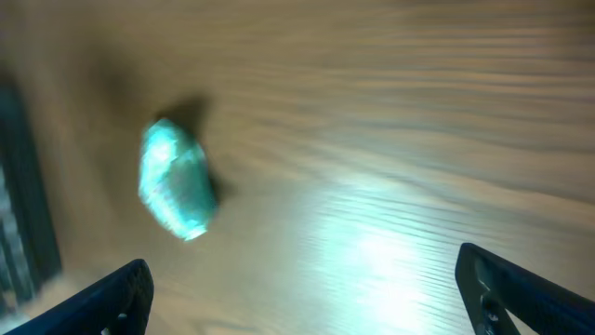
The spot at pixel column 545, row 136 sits 0.17 m from the camera.
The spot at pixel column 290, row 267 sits 0.28 m from the camera.
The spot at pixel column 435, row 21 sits 0.18 m from the camera.
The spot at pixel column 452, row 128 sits 0.19 m from the camera.
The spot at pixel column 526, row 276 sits 0.07 m from the camera.
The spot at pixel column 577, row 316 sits 0.06 m from the camera.
